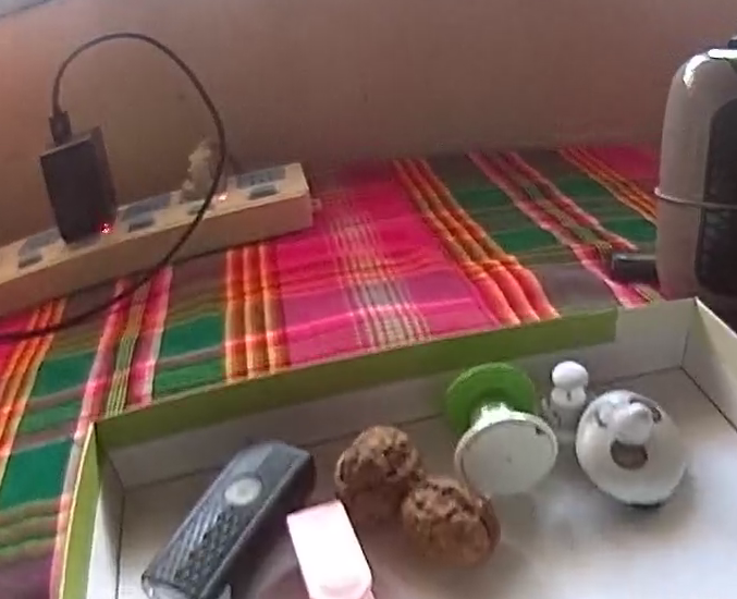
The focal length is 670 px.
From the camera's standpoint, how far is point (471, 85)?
53.0 centimetres

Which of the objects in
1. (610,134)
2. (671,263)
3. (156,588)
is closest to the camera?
(156,588)

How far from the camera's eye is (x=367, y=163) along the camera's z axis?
0.546m

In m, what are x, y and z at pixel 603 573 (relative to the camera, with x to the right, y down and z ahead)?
(0.069, 0.080, 0.178)

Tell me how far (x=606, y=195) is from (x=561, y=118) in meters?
0.128

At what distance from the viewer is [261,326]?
1.082ft

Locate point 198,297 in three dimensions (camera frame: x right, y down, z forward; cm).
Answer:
(-9.5, -0.5, 37.2)

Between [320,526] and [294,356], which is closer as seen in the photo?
[320,526]

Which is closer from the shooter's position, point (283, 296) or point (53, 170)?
point (283, 296)

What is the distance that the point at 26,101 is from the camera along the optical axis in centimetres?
47.2

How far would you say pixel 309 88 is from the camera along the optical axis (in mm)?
514

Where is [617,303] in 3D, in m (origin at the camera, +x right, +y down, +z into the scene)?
(0.122, -0.001, 0.318)

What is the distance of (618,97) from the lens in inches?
21.42

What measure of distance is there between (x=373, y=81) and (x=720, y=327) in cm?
36.6

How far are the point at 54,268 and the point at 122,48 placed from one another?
0.602 feet

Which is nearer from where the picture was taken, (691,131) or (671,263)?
(691,131)

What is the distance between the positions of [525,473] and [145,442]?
13.4 cm

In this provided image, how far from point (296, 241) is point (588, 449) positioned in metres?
0.260

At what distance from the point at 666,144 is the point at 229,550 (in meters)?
0.246

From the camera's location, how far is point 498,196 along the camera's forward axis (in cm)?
45.8

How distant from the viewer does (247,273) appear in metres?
0.386

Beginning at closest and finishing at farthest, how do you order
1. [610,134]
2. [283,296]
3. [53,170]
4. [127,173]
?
[283,296] < [53,170] < [127,173] < [610,134]

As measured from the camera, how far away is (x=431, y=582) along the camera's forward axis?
18.5 centimetres
